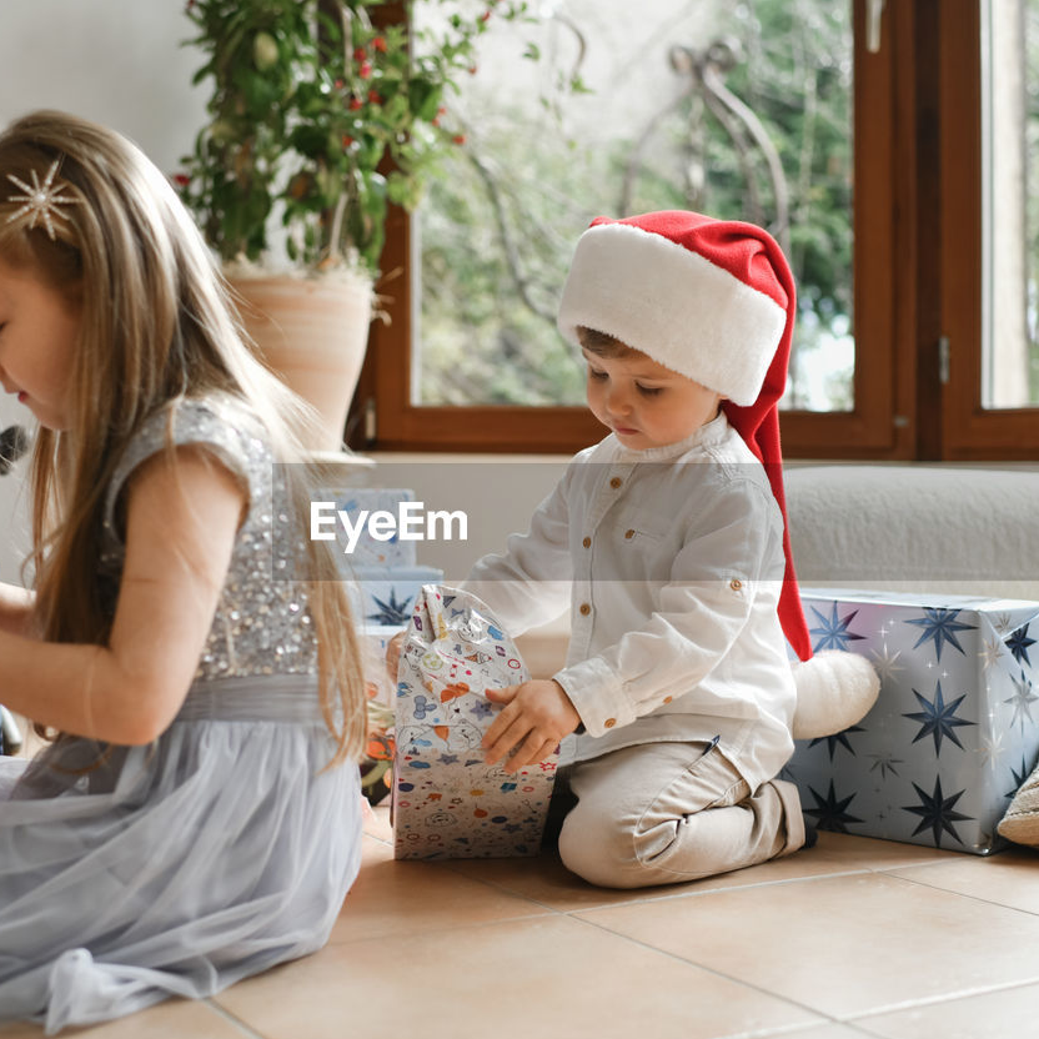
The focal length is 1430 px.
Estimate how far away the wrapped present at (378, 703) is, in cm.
157.7
